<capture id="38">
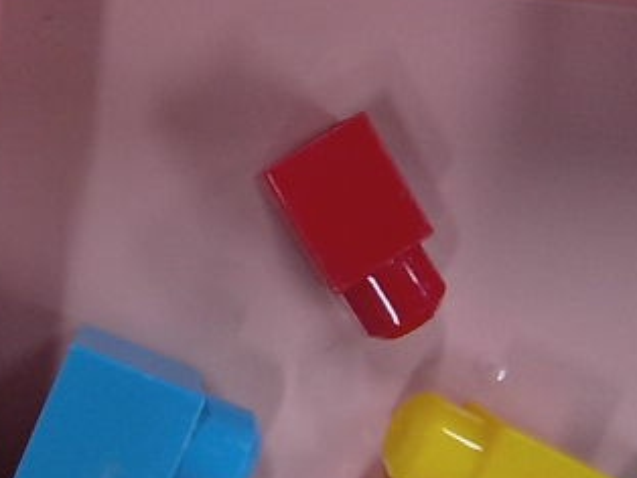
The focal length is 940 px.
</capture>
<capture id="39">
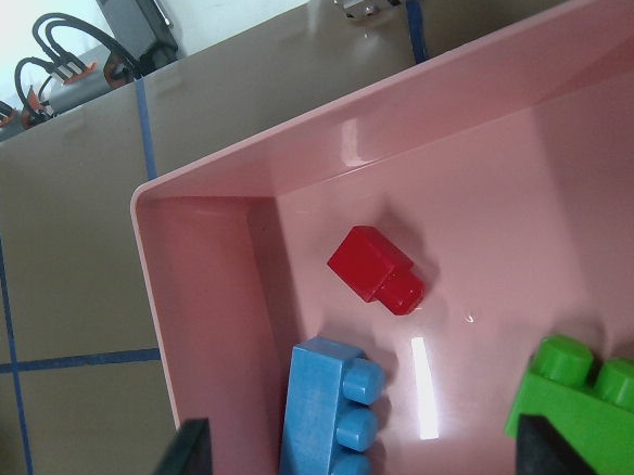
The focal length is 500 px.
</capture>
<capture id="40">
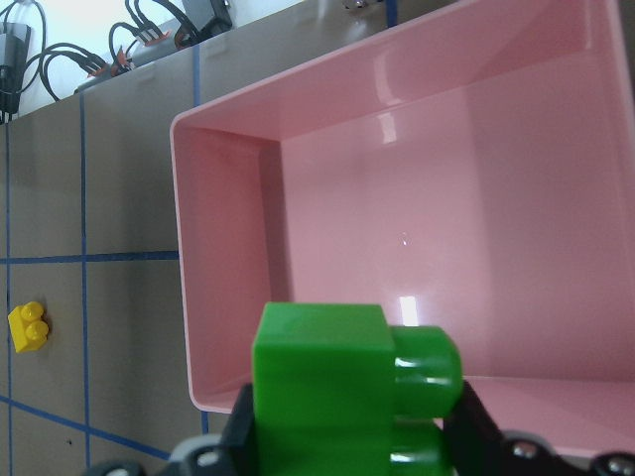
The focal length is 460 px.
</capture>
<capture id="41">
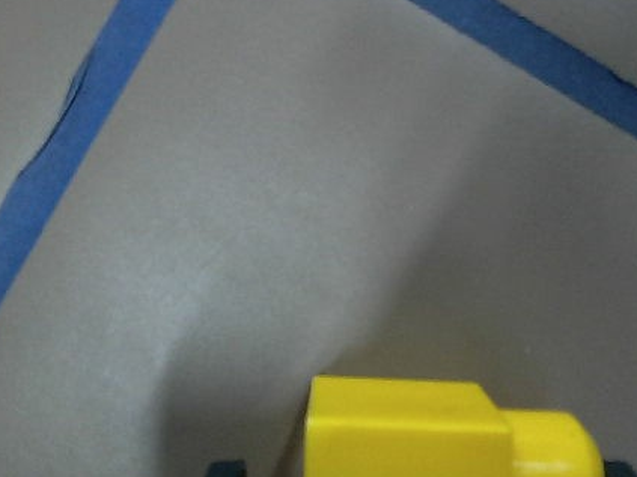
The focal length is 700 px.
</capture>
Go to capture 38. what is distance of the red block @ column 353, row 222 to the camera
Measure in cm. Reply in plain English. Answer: The distance between the lens and the red block @ column 353, row 222 is 27.3 centimetres.
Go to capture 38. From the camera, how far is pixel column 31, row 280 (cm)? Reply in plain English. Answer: From where the picture was taken, pixel column 31, row 280 is about 28.7 centimetres away.
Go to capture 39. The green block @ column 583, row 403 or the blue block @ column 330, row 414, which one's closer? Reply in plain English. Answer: Depth-wise, of the blue block @ column 330, row 414 and the green block @ column 583, row 403, the nearer is the green block.
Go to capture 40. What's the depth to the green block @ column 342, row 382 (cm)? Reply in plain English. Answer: The distance between the lens and the green block @ column 342, row 382 is 12.6 centimetres.
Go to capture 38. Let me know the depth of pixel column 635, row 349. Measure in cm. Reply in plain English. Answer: Pixel column 635, row 349 sits 31.5 centimetres from the camera.
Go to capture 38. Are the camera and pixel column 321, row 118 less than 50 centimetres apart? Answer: yes
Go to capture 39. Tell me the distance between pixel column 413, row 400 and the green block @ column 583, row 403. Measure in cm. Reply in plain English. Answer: The green block @ column 583, row 403 lies at a distance from pixel column 413, row 400 of about 10.7 centimetres.
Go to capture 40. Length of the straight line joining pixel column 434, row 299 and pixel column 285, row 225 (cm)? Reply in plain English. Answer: The direct distance between pixel column 434, row 299 and pixel column 285, row 225 works out to 16.1 centimetres.
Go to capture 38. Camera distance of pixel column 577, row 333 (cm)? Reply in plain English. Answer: Relative to the camera, pixel column 577, row 333 sits at a depth of 31.2 centimetres.
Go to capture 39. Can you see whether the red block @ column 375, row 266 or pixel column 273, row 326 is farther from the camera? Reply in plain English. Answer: Seen from the camera, of the red block @ column 375, row 266 and pixel column 273, row 326 the further one is pixel column 273, row 326.
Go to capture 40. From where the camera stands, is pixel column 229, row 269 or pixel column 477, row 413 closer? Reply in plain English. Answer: Comparing pixel column 229, row 269 with pixel column 477, row 413, the nearer to the camera is pixel column 477, row 413.
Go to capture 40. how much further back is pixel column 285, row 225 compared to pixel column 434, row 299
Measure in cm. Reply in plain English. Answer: The depth offset of pixel column 285, row 225 relative to pixel column 434, row 299 is 8.4 centimetres.
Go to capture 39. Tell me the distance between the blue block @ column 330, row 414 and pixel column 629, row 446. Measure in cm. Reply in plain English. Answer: From the blue block @ column 330, row 414 to pixel column 629, row 446 it is 16.6 centimetres.
